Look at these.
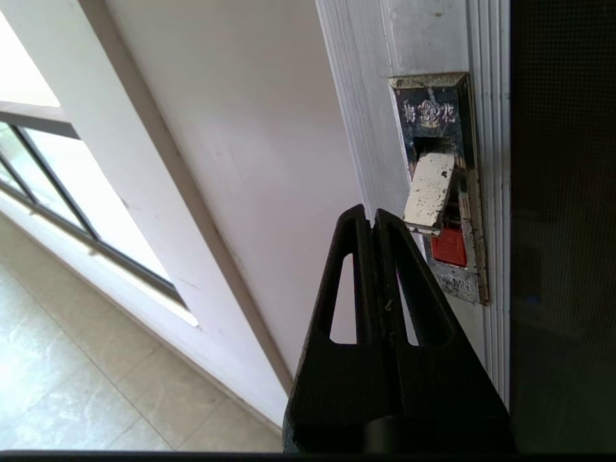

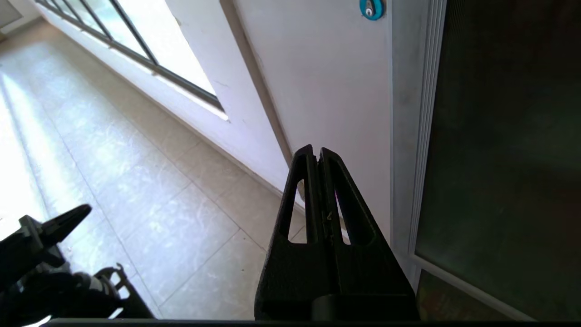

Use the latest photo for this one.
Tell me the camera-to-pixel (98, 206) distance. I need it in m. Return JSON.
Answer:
{"value_m": 2.15}
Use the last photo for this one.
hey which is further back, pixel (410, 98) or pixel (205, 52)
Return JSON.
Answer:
{"value": "pixel (205, 52)"}
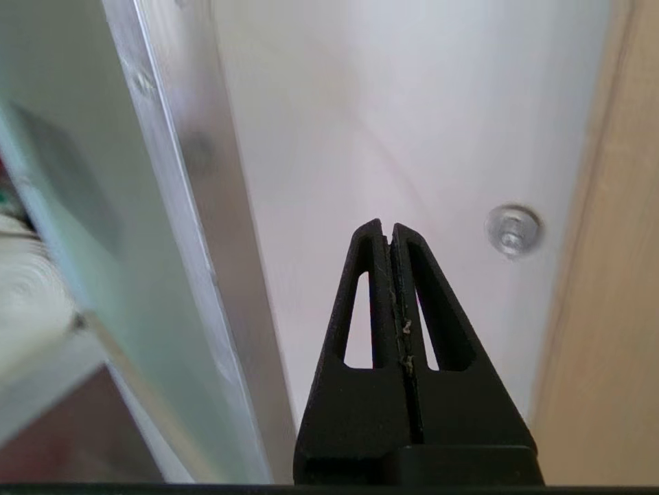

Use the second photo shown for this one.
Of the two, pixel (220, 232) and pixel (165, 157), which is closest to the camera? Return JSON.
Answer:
{"value": "pixel (220, 232)"}
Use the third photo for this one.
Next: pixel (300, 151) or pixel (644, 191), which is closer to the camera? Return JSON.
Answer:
{"value": "pixel (644, 191)"}
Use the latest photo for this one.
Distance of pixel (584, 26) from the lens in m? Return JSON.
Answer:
{"value_m": 0.32}
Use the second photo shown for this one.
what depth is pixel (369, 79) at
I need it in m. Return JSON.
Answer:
{"value_m": 0.64}
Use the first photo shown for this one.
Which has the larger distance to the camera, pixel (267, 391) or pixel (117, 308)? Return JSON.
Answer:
{"value": "pixel (117, 308)"}
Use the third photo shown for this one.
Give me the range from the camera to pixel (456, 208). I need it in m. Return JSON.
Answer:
{"value_m": 0.44}
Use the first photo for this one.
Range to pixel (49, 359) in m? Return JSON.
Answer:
{"value_m": 2.37}
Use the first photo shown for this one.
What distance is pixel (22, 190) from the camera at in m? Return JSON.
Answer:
{"value_m": 3.02}
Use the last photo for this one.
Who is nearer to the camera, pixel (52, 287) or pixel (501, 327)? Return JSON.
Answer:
{"value": "pixel (501, 327)"}
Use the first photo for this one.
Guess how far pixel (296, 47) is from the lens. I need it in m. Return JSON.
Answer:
{"value_m": 0.46}
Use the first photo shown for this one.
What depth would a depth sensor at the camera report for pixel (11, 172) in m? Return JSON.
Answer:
{"value_m": 2.86}
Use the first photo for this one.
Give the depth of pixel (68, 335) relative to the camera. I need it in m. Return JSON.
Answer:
{"value_m": 2.48}
